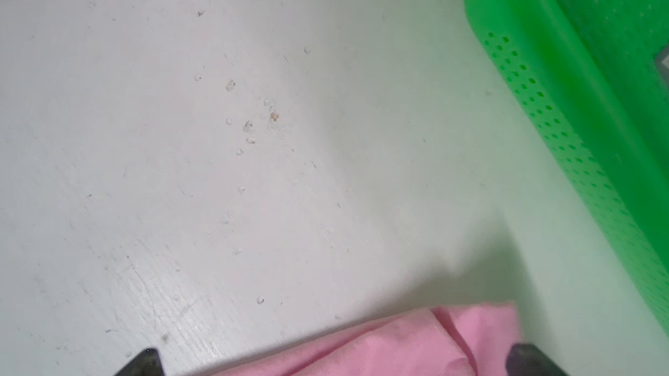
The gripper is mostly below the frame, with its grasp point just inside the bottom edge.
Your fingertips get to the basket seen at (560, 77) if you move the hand 0.07 m right, 0.06 m up and 0.05 m forward.
